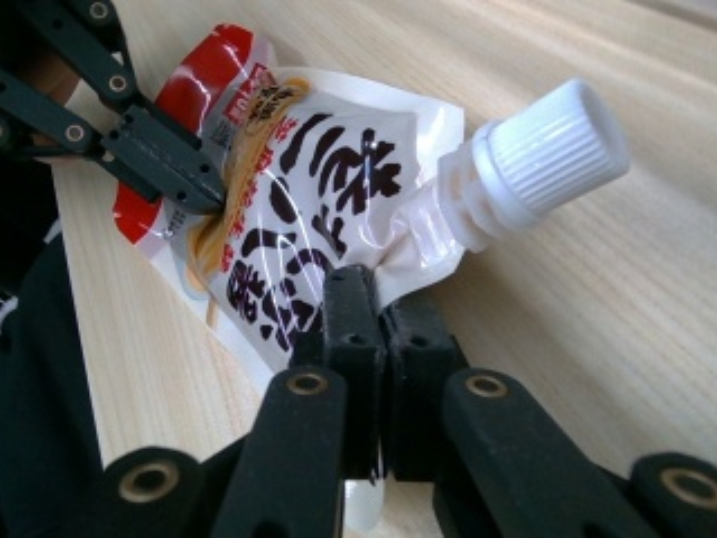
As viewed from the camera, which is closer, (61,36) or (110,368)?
(61,36)

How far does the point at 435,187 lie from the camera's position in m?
0.08

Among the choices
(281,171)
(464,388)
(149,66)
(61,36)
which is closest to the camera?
(464,388)

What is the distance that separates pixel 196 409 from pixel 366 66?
12.2 centimetres

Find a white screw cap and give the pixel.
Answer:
[547, 153]

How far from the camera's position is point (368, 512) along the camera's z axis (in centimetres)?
8.6

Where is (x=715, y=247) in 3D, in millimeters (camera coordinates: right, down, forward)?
(66, -4, 95)

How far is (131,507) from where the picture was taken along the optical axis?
48 mm

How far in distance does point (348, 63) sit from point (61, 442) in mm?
232

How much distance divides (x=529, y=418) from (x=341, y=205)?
5.0 centimetres

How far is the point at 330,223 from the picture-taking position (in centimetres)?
9.5

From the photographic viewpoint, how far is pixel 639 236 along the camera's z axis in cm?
10.2

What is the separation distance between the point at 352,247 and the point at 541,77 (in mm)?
73

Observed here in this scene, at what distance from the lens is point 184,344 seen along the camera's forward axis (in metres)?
0.16

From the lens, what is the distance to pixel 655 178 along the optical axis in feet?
0.34

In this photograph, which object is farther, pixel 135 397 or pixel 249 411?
pixel 135 397

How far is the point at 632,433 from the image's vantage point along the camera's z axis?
9.0 centimetres

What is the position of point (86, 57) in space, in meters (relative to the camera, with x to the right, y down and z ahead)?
(-0.086, -0.067, 0.146)
